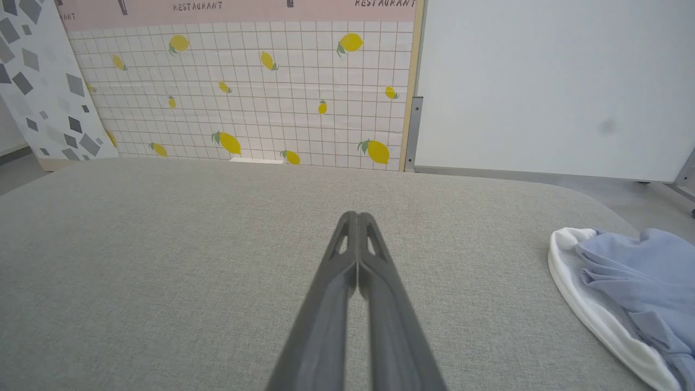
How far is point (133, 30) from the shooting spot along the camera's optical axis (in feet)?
2.93

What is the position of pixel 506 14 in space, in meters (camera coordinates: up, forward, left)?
(0.605, 0.882, -0.529)

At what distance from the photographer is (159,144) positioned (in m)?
1.12

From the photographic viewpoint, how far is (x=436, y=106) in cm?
106.1

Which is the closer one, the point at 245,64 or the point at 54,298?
the point at 54,298

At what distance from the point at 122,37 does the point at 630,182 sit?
6.945 feet

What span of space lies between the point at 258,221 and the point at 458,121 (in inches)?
38.35

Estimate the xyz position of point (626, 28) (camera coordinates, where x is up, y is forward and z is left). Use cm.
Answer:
(55.9, 84.6, -93.2)

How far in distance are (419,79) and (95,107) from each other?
1.32 metres

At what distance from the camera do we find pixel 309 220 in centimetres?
35.4

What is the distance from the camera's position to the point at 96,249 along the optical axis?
306 mm

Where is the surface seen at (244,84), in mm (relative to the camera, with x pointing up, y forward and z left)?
(387, 940, 366)

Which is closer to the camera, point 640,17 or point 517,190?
point 517,190

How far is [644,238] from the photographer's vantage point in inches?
10.21

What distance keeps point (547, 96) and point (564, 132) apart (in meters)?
0.17

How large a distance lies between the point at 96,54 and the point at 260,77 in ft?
2.13

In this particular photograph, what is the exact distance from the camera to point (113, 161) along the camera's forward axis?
0.55 metres

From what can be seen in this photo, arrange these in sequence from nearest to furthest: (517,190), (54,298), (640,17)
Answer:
1. (54,298)
2. (517,190)
3. (640,17)

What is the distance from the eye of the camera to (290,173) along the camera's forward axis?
18.91 inches

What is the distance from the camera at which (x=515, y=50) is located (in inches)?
36.61

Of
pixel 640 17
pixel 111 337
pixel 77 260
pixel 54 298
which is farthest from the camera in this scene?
pixel 640 17

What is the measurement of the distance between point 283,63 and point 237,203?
0.68 m

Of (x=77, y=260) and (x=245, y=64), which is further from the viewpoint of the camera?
(x=245, y=64)
